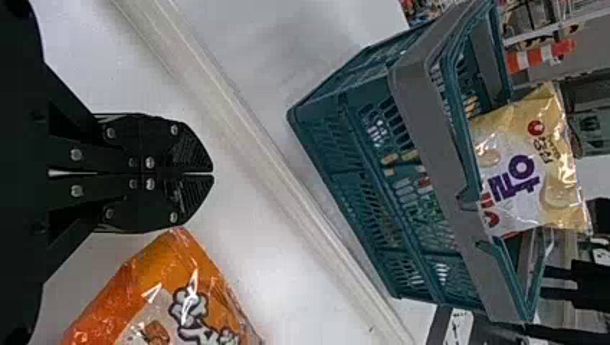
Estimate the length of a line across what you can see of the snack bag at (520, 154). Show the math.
Actual size ≈ 14.6 cm
Edge pixels: (509, 104), (537, 226)
Apparent size = √((537 - 509)² + (226 - 104)²) = 125 px
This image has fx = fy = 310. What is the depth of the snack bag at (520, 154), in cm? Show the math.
Distance = focal length × actual size / apparent size = 310 × 14.6 / 125 = 36.2 cm
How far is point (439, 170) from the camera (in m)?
0.262
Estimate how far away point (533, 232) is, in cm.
38.8
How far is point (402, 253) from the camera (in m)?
0.361
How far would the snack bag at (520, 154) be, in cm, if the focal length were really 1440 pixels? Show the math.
Distance = focal length × actual size / apparent size = 1440 × 14.6 / 125 = 168.2 cm
